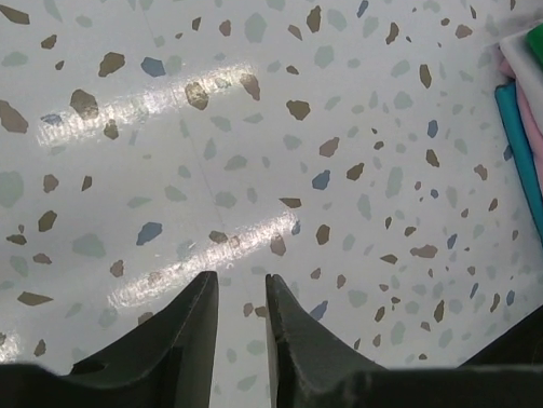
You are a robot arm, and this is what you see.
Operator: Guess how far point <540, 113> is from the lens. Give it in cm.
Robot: The depth is 37.8 cm.
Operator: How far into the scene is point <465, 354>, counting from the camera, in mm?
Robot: Around 402 mm.
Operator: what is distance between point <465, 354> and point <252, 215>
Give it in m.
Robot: Just about 0.262 m.
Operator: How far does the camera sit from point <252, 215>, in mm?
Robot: Somewhere near 304 mm.
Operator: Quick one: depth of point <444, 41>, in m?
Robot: It's roughly 0.372 m from the lens.
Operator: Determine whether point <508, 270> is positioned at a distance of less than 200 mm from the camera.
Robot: no
